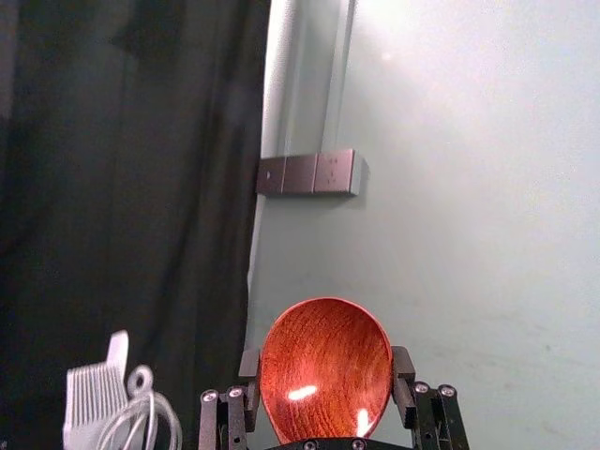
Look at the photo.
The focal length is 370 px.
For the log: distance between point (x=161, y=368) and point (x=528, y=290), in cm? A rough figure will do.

Straight line: 74 centimetres.

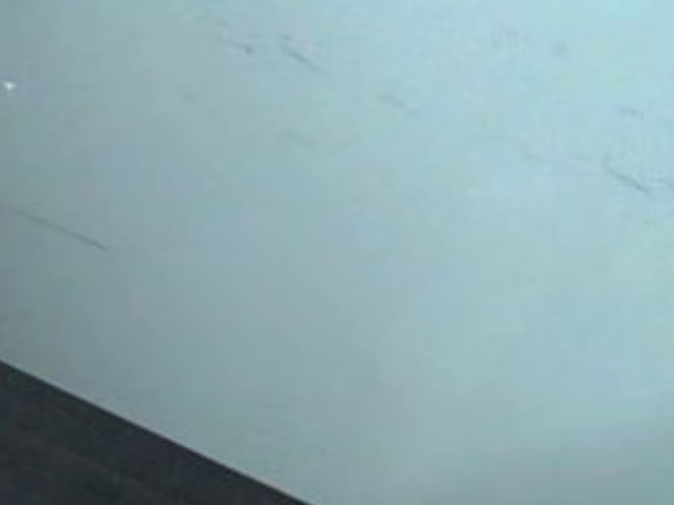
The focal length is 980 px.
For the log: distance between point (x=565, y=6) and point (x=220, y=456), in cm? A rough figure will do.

Straight line: 40 centimetres.

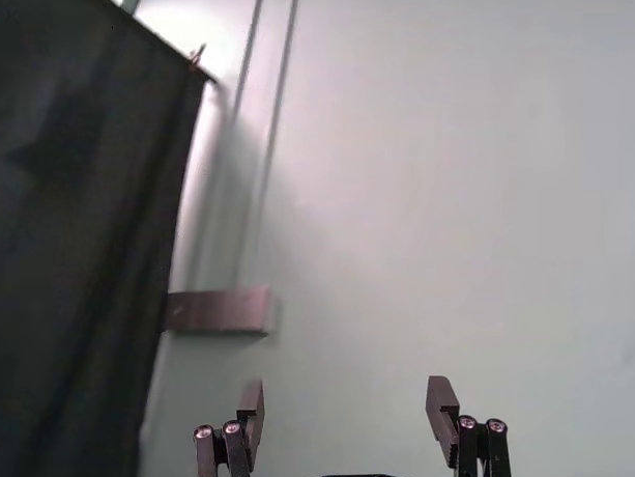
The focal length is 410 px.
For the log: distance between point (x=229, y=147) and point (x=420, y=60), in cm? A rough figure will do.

Straight line: 51 centimetres.

